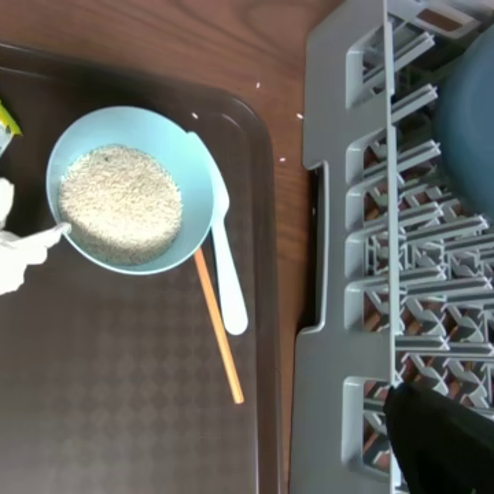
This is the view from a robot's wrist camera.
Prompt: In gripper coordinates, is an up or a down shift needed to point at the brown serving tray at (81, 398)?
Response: down

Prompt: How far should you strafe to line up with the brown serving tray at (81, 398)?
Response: left: 6.9 centimeters

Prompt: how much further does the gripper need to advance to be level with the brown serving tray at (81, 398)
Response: about 16.1 centimeters

